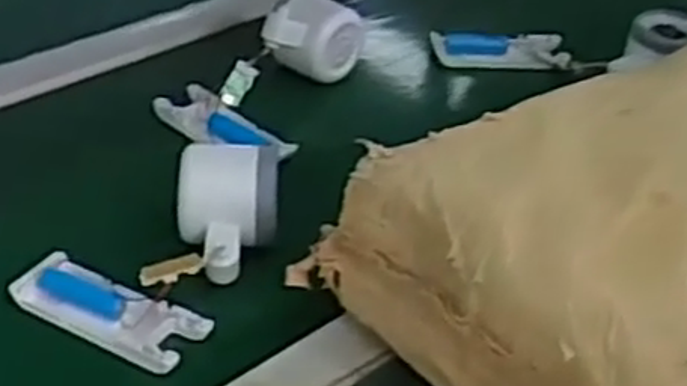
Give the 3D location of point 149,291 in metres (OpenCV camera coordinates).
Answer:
(-0.098, 0.050, 0.537)

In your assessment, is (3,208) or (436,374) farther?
(3,208)

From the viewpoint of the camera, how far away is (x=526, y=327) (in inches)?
17.59

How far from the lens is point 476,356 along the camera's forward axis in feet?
1.53

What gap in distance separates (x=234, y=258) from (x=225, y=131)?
0.470 ft

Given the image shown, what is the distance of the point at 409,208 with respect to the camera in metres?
0.50

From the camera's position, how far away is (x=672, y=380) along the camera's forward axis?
399 millimetres

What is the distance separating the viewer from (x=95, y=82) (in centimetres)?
74.0

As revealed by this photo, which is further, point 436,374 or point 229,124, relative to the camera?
point 229,124

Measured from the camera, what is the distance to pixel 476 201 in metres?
0.48

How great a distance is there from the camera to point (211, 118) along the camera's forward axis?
0.70m

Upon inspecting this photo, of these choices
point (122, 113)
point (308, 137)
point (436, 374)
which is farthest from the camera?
point (308, 137)

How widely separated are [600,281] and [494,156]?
0.269 feet

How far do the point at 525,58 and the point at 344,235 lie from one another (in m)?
0.34

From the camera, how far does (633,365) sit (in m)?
0.41

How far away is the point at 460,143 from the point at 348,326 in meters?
0.12

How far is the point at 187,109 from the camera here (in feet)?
2.36

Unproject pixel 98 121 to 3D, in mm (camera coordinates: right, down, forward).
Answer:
(-163, -48, 705)

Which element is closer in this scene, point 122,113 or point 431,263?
point 431,263

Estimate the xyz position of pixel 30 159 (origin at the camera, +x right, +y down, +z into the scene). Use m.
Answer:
(-0.199, -0.022, 0.676)

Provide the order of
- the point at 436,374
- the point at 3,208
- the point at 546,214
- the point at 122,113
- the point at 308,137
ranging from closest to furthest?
the point at 546,214 → the point at 436,374 → the point at 3,208 → the point at 122,113 → the point at 308,137

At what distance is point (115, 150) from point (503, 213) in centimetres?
30.8

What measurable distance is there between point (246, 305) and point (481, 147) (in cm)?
16.3
